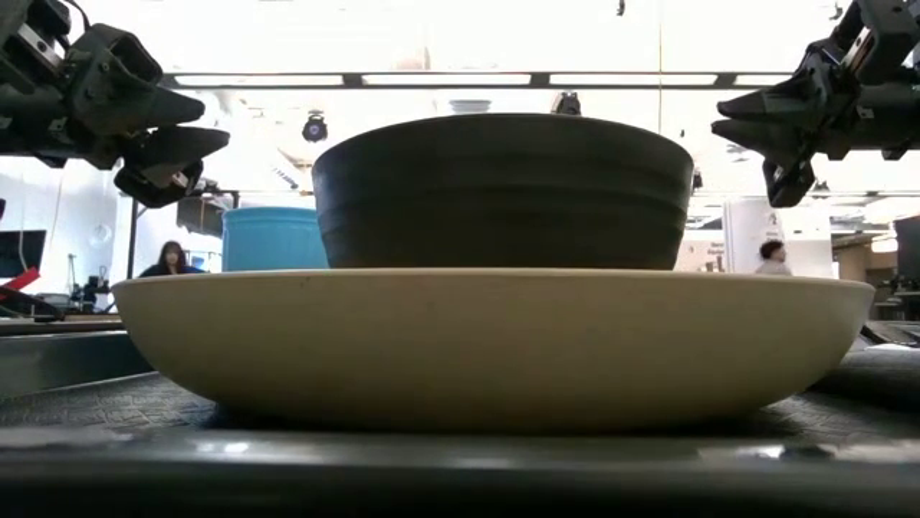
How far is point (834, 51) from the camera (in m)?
0.40
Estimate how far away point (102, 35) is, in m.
0.37
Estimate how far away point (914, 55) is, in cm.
39.5
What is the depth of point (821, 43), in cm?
40.9
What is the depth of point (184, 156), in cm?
36.7
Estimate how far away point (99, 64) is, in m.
0.33
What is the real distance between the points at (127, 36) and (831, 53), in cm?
58.6
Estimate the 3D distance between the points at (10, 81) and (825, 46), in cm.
60.5
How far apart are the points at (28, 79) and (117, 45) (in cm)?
8.4
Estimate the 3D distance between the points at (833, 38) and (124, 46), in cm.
59.7
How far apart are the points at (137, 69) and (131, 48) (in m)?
0.02
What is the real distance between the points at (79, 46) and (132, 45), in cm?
3.5
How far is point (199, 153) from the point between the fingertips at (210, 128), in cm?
2.6
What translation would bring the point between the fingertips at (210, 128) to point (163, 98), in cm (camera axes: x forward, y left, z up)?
-1.8, 2.4, 1.7
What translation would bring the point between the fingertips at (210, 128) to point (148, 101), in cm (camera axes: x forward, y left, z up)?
-2.1, 3.3, 1.4
